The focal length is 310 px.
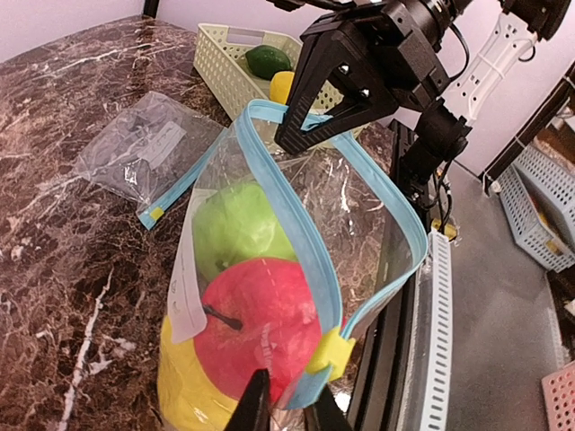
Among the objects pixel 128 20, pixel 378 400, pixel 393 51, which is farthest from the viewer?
pixel 128 20

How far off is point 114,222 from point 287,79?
1.131 feet

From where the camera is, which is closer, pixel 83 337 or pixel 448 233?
pixel 83 337

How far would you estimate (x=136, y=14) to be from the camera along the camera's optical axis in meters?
0.655

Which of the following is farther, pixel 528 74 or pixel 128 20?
pixel 128 20

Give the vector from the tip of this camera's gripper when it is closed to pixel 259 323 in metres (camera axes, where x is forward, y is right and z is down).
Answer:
(0.031, -0.011, -0.009)

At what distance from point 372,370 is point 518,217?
22.67 inches

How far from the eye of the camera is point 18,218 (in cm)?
22.5

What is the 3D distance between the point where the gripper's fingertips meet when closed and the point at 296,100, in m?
0.151

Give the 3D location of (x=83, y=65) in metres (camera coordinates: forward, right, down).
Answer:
(0.407, -0.336, -0.259)

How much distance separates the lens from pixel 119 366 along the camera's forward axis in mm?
194

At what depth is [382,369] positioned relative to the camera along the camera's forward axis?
0.270m

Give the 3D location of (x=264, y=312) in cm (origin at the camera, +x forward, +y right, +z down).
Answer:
(12.5, -0.6, 4.0)

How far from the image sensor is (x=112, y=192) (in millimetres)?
287

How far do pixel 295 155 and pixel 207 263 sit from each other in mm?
101

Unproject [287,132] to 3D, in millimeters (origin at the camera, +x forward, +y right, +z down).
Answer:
(186, 5, -52)

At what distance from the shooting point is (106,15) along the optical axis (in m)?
0.558

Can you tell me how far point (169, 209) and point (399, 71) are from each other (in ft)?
0.804

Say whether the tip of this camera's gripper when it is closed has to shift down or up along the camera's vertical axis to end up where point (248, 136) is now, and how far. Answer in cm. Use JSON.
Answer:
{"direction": "up", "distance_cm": 9.0}

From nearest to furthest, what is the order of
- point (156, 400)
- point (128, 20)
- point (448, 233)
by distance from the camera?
point (156, 400) → point (448, 233) → point (128, 20)

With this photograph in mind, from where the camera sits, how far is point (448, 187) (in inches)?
20.60

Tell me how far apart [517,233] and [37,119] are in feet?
2.988

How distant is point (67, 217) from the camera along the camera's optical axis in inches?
9.83

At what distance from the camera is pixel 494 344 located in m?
0.343

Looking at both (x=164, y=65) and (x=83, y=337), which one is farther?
(x=164, y=65)

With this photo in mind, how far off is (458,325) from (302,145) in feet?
1.069

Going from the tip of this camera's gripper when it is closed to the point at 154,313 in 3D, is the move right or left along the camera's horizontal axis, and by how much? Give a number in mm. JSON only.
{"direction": "left", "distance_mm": 106}
